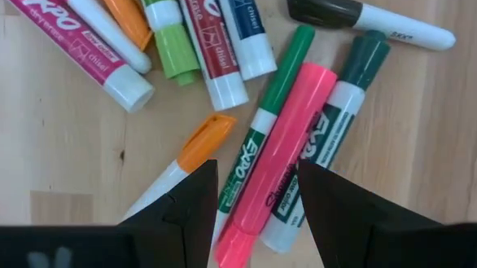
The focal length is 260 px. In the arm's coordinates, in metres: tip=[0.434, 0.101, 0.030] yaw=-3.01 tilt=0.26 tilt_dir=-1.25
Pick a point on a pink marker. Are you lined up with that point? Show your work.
Pink marker: pixel (274, 161)
Spot straight below the gripper: (255, 153)
Offset right in the picture ≈ 0.010 m
Offset up in the picture ≈ -0.004 m
Picture right, in the arm's axes = (cos(yaw), sin(yaw)) = (cos(-3.01), sin(-3.01)) = (-0.991, -0.131)
Picture up, in the arm's axes = (-sin(yaw), cos(yaw)) = (0.131, -0.991)
Move = offset right × picture right + offset up × picture up = 0.010 × (-0.991, -0.131) + (-0.004) × (0.131, -0.991) = (-0.010, 0.003) m
Target = tip + move = (0.434, 0.101) + (-0.010, 0.003) = (0.424, 0.104) m
Length of the move = √((-0.010)² + 0.003²) = 0.010 m
Lined up (within 0.02 m)? 0.010 < 0.02, so yes
